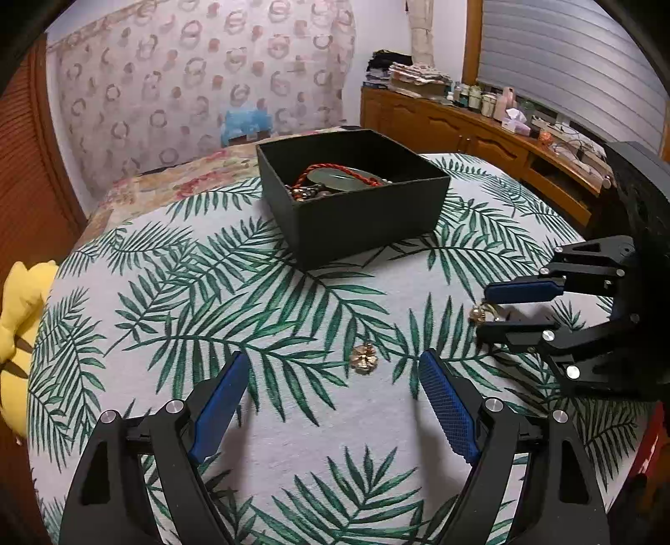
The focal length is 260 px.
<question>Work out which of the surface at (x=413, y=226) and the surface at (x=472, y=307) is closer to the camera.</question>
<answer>The surface at (x=472, y=307)</answer>
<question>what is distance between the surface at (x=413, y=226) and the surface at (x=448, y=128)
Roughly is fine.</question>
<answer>144 centimeters</answer>
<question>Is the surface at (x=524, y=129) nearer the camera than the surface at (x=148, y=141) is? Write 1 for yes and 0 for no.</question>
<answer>1</answer>
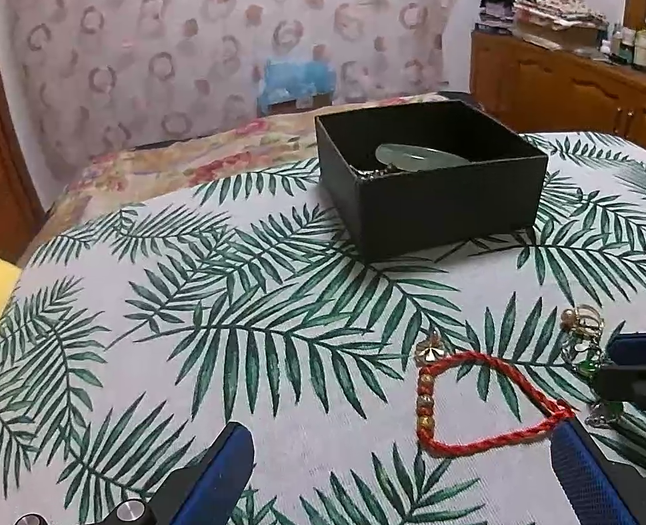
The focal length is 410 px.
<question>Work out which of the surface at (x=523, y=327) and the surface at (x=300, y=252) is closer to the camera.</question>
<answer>The surface at (x=523, y=327)</answer>
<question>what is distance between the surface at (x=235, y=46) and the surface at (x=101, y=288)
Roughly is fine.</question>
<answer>190 centimeters</answer>
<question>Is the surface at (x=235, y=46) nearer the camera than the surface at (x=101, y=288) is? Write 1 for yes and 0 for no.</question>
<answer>0</answer>
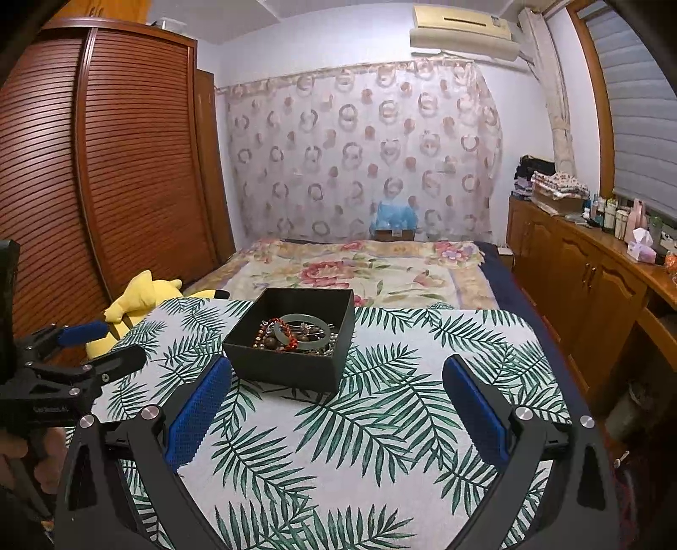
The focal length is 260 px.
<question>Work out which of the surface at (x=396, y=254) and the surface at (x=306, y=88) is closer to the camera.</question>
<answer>The surface at (x=396, y=254)</answer>
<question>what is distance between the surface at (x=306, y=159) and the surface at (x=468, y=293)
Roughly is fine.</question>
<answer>166 centimeters</answer>
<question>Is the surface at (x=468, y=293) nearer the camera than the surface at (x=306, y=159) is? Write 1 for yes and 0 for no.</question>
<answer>1</answer>
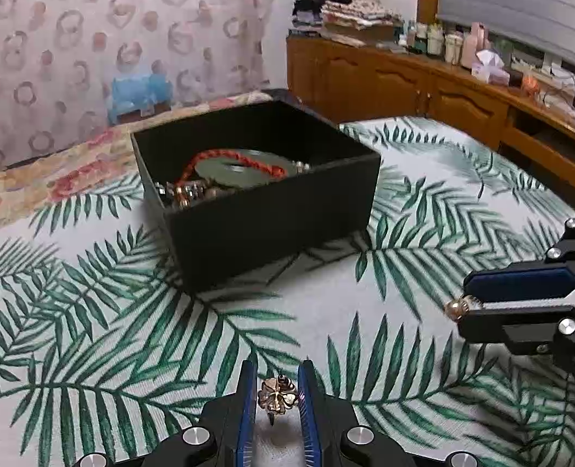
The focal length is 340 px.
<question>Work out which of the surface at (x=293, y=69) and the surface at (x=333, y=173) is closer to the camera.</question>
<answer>The surface at (x=333, y=173)</answer>
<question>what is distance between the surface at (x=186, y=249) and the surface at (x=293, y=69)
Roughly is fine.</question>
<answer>222 centimeters</answer>
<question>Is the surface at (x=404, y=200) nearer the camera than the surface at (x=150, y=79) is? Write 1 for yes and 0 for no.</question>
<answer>1</answer>
